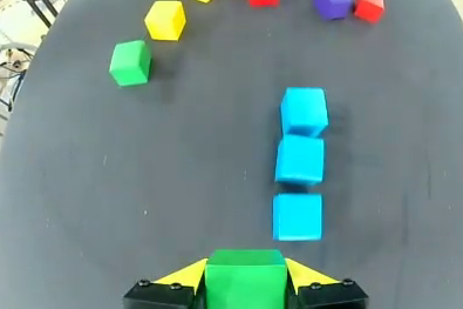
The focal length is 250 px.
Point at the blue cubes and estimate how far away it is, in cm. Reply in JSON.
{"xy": [300, 161], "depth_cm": 17.0}
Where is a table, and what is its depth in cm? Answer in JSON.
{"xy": [131, 194], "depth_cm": 18.7}
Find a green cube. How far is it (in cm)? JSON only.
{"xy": [245, 300], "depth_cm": 7.7}
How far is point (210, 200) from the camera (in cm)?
19.0
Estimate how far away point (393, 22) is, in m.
0.240
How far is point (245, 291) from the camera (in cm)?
7.8
